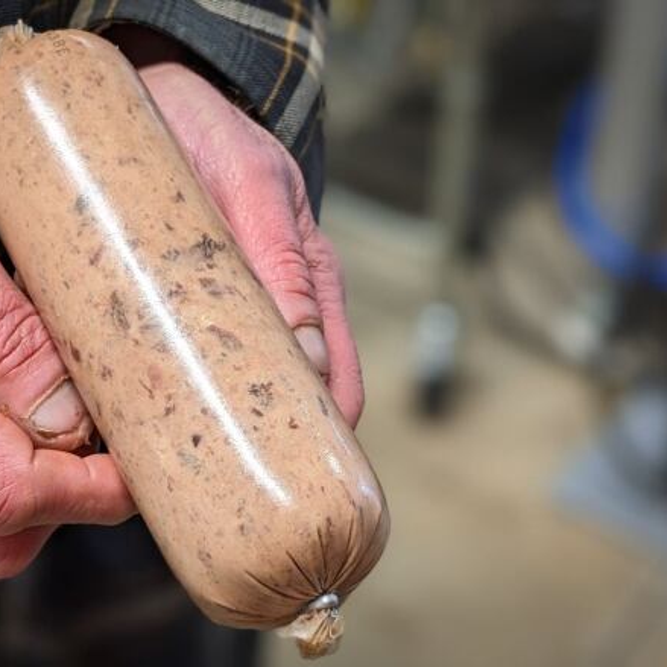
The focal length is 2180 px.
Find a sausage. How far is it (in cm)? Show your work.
Position in the image: (172, 341)
Opposite edges: (3, 31), (336, 637)
Size in the image = sqrt((336 - 3)^2 + (637 - 31)^2) = 691 px
Real size ≈ 20.5 cm
Distance = focal length * real size / size in the image = 2180 * 20.5 / 691 = 64.7 cm
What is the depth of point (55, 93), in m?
0.674
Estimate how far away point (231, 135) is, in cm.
70.6
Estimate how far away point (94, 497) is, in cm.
66.4
